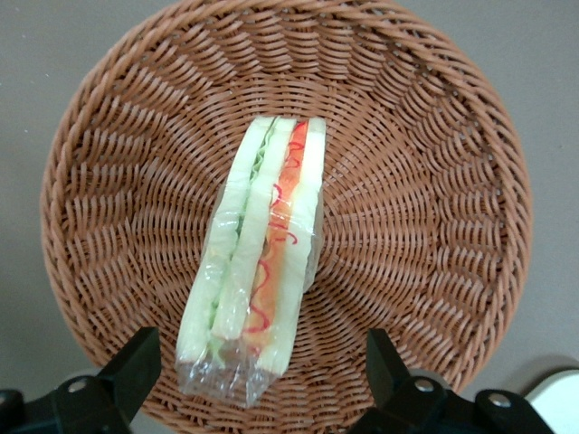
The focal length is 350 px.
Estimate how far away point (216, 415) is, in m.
0.243
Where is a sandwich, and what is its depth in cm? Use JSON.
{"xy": [261, 280], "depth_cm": 15.6}
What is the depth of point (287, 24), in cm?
19.7
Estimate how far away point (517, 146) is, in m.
0.191
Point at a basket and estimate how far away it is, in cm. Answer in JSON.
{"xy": [434, 163], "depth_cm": 23.3}
